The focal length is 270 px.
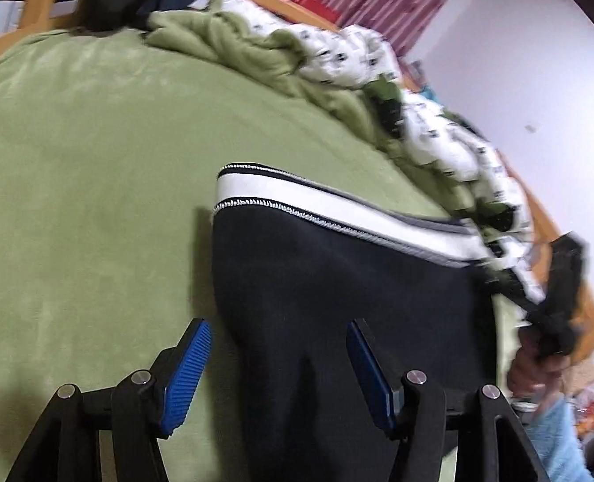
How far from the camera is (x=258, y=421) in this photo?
11.4cm

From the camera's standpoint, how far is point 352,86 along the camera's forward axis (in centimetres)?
67.6

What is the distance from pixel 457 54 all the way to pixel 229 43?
2.322m

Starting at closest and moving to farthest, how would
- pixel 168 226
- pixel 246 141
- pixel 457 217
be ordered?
pixel 168 226 < pixel 246 141 < pixel 457 217

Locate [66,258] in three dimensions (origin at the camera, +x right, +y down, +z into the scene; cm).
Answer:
(-15.5, 0.9, 13.5)

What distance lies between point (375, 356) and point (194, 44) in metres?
0.730

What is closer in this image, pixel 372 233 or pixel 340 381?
pixel 340 381

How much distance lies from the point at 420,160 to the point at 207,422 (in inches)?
32.31

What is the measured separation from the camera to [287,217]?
19.1 cm

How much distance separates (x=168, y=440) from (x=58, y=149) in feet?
0.883

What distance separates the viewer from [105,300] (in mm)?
138

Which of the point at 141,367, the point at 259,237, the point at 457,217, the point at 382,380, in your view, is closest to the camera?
the point at 382,380

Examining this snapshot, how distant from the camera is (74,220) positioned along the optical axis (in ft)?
0.507

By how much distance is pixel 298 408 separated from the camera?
12.1 centimetres

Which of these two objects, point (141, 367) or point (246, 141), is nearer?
point (141, 367)

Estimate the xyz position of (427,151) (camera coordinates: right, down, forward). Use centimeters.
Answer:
(38.1, -26.2, 69.8)

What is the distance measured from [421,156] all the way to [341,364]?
74.4 centimetres

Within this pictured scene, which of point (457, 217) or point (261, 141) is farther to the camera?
point (457, 217)

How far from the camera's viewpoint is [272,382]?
126 mm

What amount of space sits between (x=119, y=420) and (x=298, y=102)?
2.349ft

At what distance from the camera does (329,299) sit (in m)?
0.174

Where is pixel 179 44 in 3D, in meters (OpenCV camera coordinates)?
(-0.274, -0.487, 0.494)

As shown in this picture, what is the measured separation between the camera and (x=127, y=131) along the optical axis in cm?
24.7
